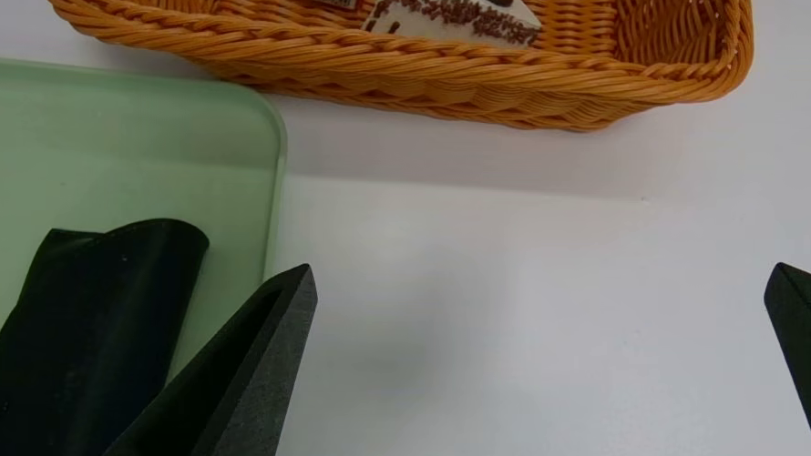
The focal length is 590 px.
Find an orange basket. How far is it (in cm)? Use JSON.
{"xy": [642, 46], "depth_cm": 32.7}
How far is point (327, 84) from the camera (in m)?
0.303
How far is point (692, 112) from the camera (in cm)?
35.9
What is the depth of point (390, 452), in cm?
27.8
